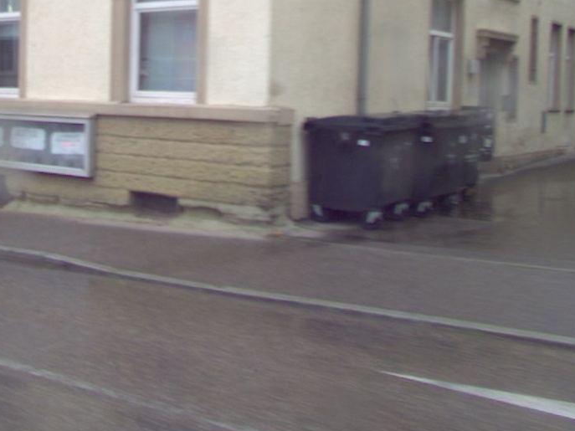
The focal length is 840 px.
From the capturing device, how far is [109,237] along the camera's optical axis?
9.60m

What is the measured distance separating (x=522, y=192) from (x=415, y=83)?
600 centimetres

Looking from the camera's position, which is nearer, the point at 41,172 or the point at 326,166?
the point at 326,166

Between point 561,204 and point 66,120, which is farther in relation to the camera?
point 561,204

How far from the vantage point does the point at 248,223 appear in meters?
10.1

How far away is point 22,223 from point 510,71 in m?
10.7

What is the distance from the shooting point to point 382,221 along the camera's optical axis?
10366 millimetres

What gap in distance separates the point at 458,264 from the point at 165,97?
14.0ft

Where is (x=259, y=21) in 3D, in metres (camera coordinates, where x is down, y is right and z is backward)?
(-2.17, -0.30, -9.66)

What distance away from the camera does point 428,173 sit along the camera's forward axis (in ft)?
36.7

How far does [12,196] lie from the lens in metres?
12.2

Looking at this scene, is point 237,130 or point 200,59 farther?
point 200,59

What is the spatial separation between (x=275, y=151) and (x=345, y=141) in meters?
0.85

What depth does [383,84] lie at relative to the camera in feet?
40.7

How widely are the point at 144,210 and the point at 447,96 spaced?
6528 mm

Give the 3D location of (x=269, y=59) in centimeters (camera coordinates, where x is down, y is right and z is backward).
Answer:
(-174, -19, -970)

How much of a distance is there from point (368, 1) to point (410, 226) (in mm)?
3030

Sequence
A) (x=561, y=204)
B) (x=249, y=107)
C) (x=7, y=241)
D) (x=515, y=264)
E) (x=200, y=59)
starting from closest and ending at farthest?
1. (x=515, y=264)
2. (x=7, y=241)
3. (x=249, y=107)
4. (x=200, y=59)
5. (x=561, y=204)

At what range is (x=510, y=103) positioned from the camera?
57.0 feet

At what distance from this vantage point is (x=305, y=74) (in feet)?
34.1

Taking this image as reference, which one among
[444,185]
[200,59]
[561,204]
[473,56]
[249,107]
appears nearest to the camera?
[249,107]

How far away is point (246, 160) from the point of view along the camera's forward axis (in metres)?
9.94

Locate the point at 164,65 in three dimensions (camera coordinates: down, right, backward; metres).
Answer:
(-1.91, -1.60, -10.91)
